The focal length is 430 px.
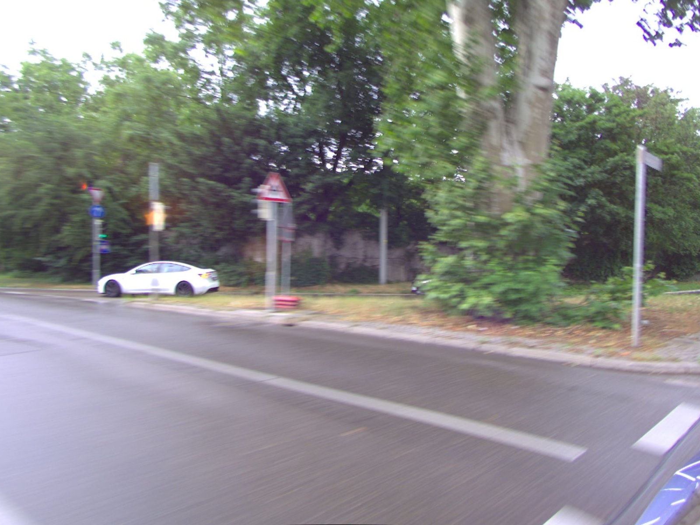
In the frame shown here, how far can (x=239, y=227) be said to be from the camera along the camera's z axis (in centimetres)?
1939

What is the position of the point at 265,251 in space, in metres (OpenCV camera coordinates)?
(-4.07, -0.50, 20.84)

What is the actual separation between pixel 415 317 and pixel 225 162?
13903 millimetres

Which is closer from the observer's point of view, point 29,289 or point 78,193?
point 29,289

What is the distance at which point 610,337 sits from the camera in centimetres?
738

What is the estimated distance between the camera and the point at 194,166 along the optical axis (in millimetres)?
19176

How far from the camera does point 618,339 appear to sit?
23.6 ft

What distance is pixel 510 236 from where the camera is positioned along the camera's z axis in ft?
29.3

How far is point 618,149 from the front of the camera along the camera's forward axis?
2294 cm

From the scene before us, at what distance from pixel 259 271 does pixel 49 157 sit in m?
11.3

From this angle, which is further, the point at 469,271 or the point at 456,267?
the point at 469,271

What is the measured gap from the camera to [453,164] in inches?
350

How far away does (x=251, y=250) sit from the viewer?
21.4m

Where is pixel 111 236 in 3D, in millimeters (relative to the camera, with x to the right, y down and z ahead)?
(-13178, -1381, 23757)

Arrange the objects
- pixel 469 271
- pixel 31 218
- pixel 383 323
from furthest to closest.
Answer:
pixel 31 218, pixel 469 271, pixel 383 323

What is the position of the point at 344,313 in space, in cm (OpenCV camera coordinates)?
(-13, 118, 1043)

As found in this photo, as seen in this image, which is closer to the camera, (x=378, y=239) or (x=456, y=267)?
(x=456, y=267)

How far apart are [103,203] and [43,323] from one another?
14.3 meters

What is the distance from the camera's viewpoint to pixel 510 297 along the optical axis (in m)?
8.77

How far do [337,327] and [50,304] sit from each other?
10418 millimetres

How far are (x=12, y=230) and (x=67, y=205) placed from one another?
4.80m

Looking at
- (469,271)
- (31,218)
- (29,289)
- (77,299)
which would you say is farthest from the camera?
(31,218)

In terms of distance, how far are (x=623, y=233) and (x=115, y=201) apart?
27.7 meters
